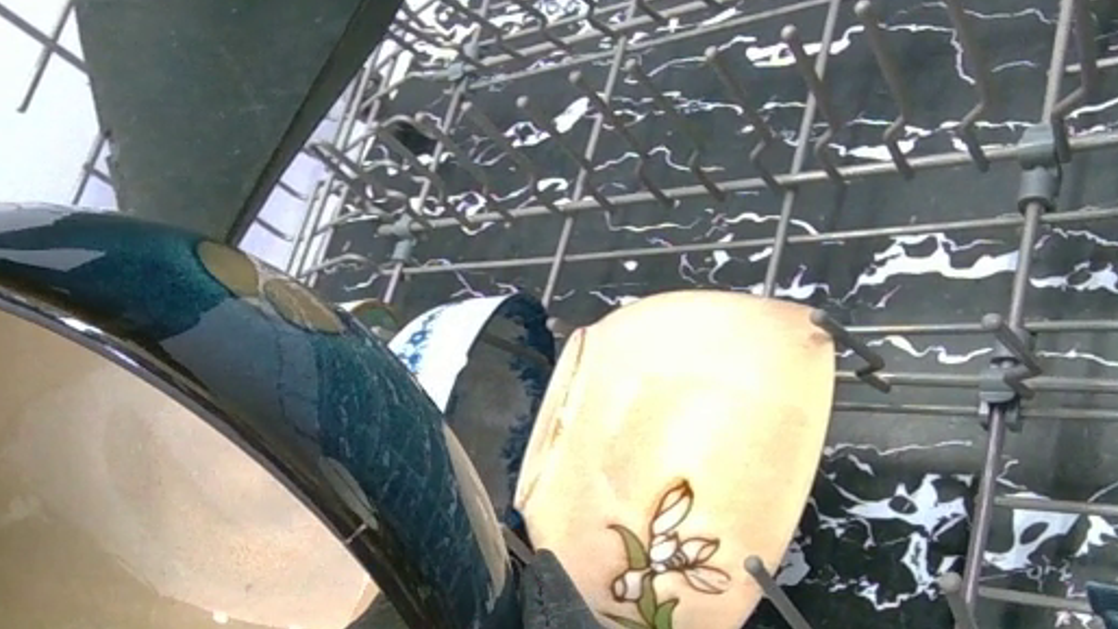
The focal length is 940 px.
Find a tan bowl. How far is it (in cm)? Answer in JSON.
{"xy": [671, 464], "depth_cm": 24.2}
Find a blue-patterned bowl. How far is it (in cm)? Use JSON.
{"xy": [477, 349], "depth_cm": 31.7}
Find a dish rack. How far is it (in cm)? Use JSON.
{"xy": [786, 83], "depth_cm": 44.2}
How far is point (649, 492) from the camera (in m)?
0.243
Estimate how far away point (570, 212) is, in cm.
49.2
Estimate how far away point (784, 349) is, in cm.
25.0
